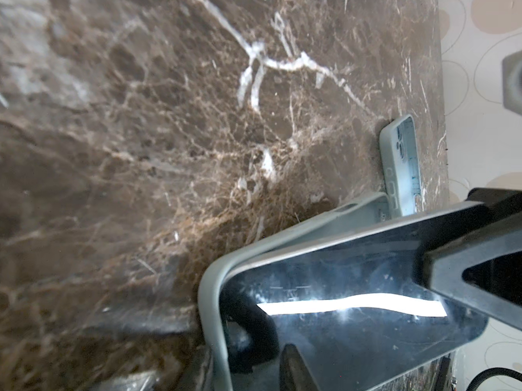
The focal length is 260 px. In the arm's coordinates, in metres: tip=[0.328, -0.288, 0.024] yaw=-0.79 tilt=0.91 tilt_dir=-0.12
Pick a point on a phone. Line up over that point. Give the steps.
Phone: pixel (339, 330)
Going straight down, the gripper lands at: (241, 362)
Offset right in the image ≈ 0.042 m
Offset up in the image ≈ 0.003 m
Image right, in the arm's axes = (cos(yaw), sin(yaw)) = (cos(-0.79), sin(-0.79)) = (0.704, -0.710)
Image up, in the arm's axes = (-sin(yaw), cos(yaw)) = (0.710, 0.704)
Move = offset right × image right + offset up × image up = 0.042 × (0.704, -0.710) + 0.003 × (0.710, 0.704) = (0.032, -0.028) m
Target = tip + move = (0.328, -0.288) + (0.032, -0.028) = (0.360, -0.316) m
Distance to move = √(0.032² + (-0.028)²) = 0.043 m
Lined up already (within 0.02 m)? 0.043 ≥ 0.02, so no
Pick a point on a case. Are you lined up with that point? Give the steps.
Case: pixel (214, 301)
Going straight down, the gripper lands at: (241, 362)
Offset right in the image ≈ -0.011 m
Offset up in the image ≈ 0.022 m
Image right, in the arm's axes = (cos(yaw), sin(yaw)) = (cos(-0.79), sin(-0.79)) = (0.704, -0.710)
Image up, in the arm's axes = (-sin(yaw), cos(yaw)) = (0.710, 0.704)
Move = offset right × image right + offset up × image up = -0.011 × (0.704, -0.710) + 0.022 × (0.710, 0.704) = (0.008, 0.023) m
Target = tip + move = (0.328, -0.288) + (0.008, 0.023) = (0.336, -0.265) m
Distance to move = √(0.008² + 0.023²) = 0.024 m
Lined up (within 0.02 m)? 0.024 ≥ 0.02, so no
